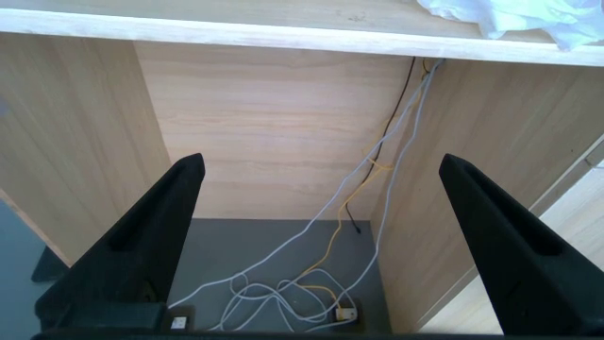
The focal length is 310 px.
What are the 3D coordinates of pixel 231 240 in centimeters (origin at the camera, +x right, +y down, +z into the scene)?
(-26.9, 24.0, 121.5)

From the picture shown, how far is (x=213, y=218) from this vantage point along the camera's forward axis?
1.270 m

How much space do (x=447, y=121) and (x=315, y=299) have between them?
71.3 centimetres

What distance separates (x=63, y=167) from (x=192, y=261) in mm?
691

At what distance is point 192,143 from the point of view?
994 mm

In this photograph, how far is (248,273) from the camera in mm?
1137

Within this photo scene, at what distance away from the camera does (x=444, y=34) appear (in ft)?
0.820

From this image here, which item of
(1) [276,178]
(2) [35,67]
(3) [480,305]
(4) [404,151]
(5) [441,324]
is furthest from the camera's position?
(1) [276,178]

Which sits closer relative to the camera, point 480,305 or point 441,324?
point 480,305

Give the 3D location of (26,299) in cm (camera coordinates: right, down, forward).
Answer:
(-86.0, 38.1, 100.6)

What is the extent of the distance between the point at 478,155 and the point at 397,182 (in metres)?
0.392

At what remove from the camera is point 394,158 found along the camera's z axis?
1.040m

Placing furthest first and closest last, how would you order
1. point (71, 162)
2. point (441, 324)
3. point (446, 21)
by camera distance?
1. point (441, 324)
2. point (71, 162)
3. point (446, 21)

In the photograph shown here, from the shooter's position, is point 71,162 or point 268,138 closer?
point 71,162

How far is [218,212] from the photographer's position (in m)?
1.244

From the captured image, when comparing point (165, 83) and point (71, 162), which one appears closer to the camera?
point (71, 162)

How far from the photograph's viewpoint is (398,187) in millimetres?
1018

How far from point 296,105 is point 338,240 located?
0.578 metres

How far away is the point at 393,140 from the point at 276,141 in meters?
0.358

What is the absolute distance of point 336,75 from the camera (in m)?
0.843

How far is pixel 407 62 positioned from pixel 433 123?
17.2 centimetres

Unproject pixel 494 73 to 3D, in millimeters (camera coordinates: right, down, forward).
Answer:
(358, -194, 595)

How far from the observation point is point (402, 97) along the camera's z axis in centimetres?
88.1
